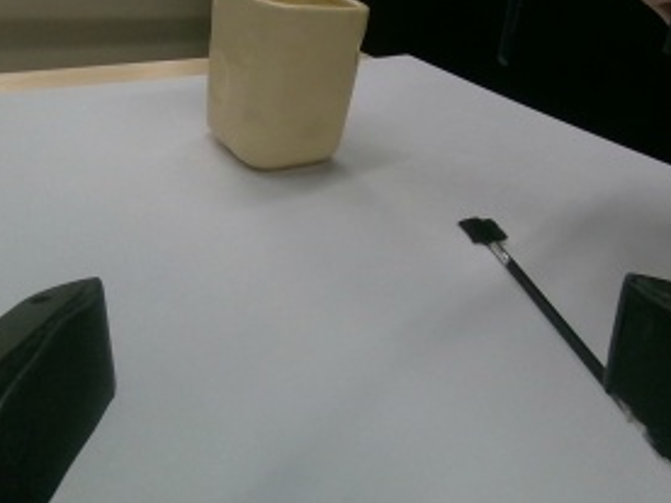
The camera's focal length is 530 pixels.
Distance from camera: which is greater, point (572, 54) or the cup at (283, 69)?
point (572, 54)
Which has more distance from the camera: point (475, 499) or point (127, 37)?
point (127, 37)
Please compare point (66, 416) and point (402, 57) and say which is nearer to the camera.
point (66, 416)
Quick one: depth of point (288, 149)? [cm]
36.0
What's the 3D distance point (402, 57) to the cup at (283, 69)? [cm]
41.5
